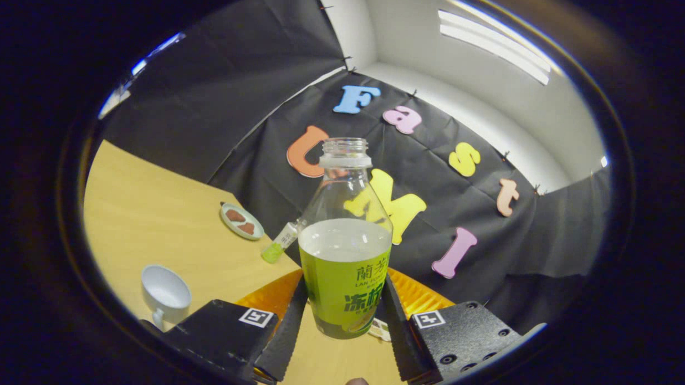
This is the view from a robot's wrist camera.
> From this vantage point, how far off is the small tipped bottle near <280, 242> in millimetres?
about 563 mm
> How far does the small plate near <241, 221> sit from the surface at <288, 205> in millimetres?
about 246 mm
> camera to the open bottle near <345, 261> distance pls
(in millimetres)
about 93 mm
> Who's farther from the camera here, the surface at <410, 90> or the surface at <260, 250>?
the surface at <410, 90>
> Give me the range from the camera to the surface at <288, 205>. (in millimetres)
about 825 mm
